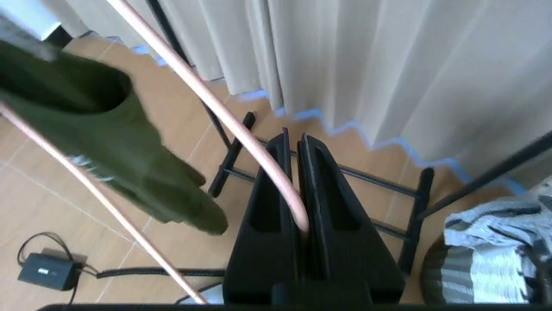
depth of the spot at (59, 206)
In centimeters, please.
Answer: The spot at (59, 206) sits about 111.2 cm away.
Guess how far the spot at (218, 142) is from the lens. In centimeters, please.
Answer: Its depth is about 113.6 cm.
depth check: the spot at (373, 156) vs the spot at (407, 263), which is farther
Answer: My answer is the spot at (373, 156).
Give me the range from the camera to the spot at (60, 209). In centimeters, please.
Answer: Roughly 110.8 cm.
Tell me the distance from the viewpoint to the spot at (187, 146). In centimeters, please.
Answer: Looks like 114.0 cm.
